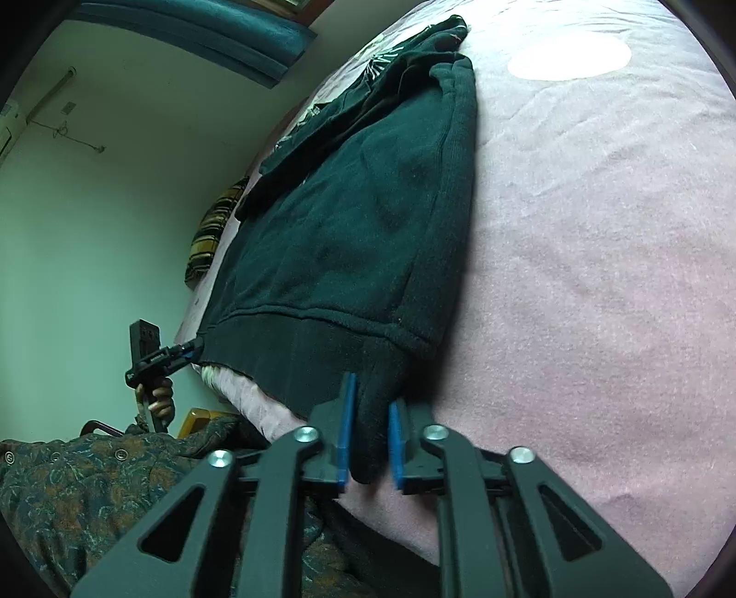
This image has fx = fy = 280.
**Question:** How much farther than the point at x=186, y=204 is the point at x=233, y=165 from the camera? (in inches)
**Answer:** Approx. 7 inches

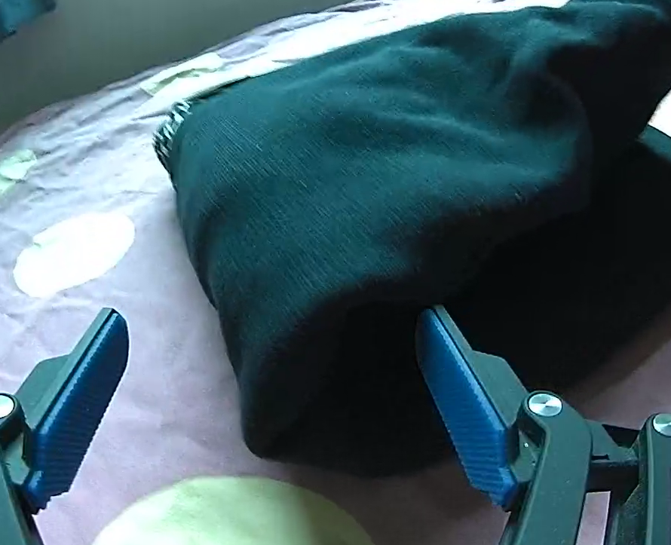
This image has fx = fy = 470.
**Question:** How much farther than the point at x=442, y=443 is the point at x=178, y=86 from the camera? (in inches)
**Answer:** Approx. 14 inches

